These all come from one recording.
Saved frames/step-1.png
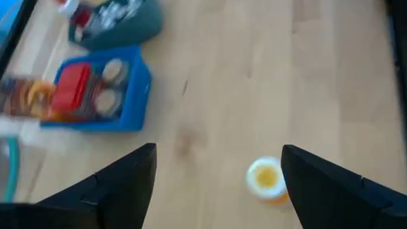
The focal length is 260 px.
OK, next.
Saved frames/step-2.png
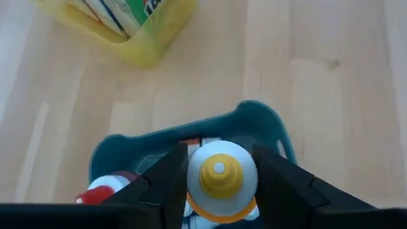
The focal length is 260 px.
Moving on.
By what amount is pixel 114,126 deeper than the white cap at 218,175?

18.5 cm

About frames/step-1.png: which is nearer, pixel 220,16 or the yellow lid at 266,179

the yellow lid at 266,179

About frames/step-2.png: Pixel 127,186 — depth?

6.7 cm

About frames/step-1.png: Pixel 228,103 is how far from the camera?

31.5 cm

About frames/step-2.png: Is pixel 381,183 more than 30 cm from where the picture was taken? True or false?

false

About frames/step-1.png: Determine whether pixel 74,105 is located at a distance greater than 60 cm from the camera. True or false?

false

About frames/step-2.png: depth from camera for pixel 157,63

28.6 cm

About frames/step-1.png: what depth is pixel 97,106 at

31.6 cm

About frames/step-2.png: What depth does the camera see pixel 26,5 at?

34.1 cm

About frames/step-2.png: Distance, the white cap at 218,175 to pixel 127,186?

3.2 cm

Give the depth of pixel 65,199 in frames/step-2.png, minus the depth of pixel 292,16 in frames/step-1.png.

-7.0 cm

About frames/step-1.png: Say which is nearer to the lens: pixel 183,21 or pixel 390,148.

pixel 390,148

